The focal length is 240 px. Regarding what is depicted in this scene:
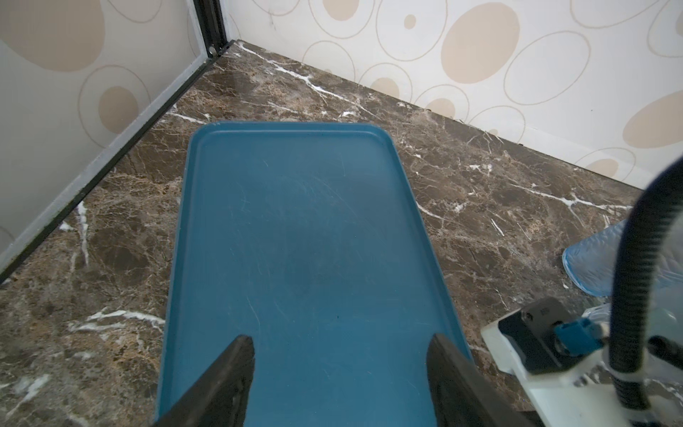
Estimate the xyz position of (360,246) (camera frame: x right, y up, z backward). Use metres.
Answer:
(0.025, -0.035, -0.275)

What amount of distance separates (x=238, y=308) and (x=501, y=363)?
21.3 centimetres

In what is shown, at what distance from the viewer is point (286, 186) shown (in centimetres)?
29.6

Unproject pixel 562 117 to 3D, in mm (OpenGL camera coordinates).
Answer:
(393, 157, -422)

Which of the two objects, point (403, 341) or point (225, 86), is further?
point (225, 86)

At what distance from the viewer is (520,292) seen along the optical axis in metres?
0.296

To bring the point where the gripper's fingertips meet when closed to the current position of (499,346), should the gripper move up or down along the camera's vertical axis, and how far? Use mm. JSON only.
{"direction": "down", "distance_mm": 30}

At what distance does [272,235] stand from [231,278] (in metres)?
0.057

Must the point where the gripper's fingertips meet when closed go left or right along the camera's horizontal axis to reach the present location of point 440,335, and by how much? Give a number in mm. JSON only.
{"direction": "right", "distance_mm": 40}

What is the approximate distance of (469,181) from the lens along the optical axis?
1.208ft

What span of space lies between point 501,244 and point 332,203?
0.235m

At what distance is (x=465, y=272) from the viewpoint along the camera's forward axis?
294 mm

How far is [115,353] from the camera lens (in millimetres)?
197

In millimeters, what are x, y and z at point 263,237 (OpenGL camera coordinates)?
(-82, -24, -261)

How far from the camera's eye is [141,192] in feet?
0.863

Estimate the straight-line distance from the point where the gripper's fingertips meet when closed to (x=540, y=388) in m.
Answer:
0.135

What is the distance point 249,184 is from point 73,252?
0.169 metres

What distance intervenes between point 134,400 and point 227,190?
188mm

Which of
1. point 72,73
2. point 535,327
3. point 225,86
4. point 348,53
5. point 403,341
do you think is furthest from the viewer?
point 348,53

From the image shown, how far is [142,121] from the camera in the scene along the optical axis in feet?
1.169

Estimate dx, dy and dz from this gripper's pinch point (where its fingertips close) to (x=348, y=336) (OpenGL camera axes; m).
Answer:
(0.010, -0.059, -0.134)

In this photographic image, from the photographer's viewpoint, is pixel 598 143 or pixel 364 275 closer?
pixel 364 275

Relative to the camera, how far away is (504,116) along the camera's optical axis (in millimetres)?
443

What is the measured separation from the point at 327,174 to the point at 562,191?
1.299 feet

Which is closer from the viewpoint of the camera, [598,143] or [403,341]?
[403,341]

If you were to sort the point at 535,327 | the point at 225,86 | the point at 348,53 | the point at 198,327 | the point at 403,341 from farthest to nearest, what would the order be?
the point at 348,53 > the point at 225,86 > the point at 403,341 > the point at 198,327 > the point at 535,327

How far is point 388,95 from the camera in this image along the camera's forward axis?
429mm
